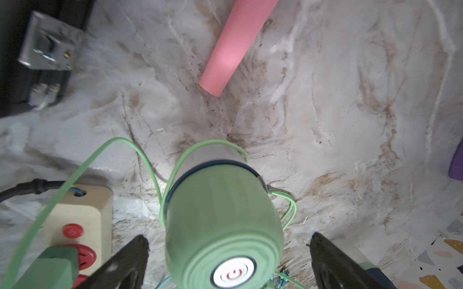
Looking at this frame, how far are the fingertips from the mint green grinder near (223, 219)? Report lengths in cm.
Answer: 1.6
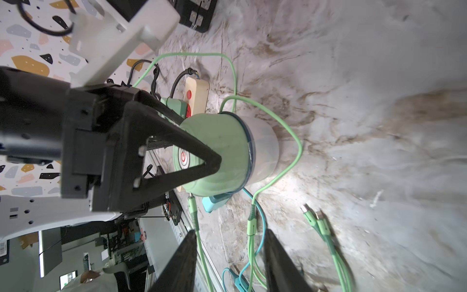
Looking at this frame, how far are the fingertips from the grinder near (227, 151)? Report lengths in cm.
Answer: 7.3
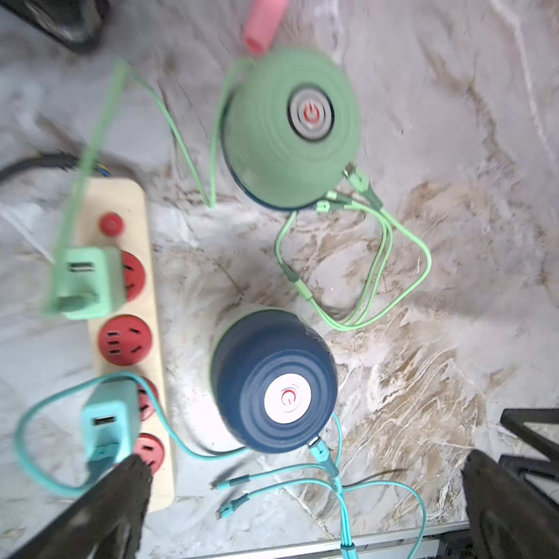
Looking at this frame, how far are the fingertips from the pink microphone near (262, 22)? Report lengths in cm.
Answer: 30.3
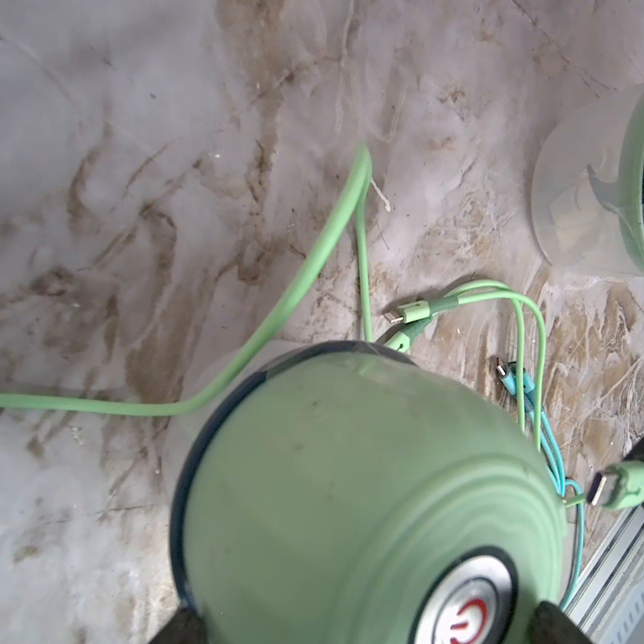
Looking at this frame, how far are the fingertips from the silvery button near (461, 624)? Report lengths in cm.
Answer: 2.6
